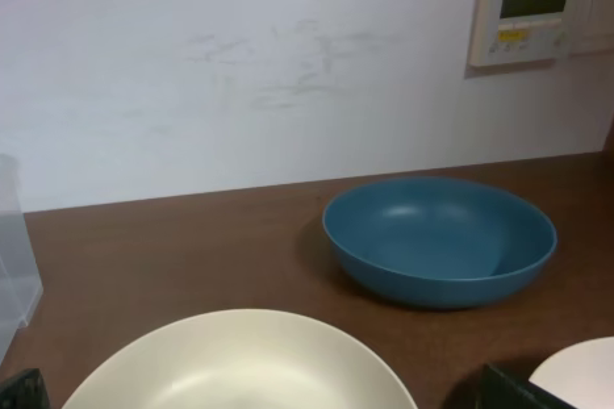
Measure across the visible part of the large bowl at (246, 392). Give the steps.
Actual span: about 19.3 cm
Edges: (75, 391), (408, 391)
Span in the image = 408 - 75 = 333 px
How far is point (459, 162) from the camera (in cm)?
63.4
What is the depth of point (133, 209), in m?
0.596
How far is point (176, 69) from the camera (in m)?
0.548
